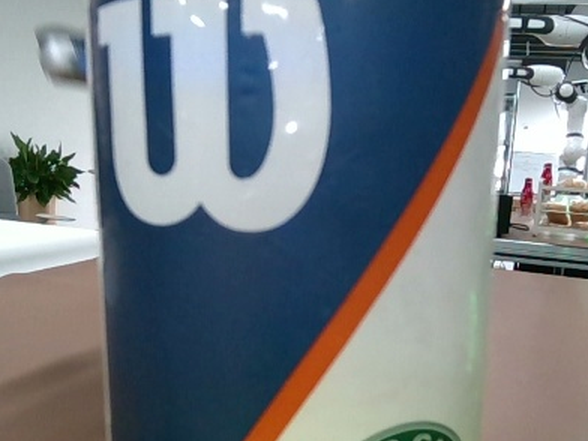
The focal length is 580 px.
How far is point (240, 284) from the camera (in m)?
0.08
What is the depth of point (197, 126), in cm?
7.3
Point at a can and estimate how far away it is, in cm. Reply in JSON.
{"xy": [297, 99], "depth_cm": 7.1}
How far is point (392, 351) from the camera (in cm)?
8.0
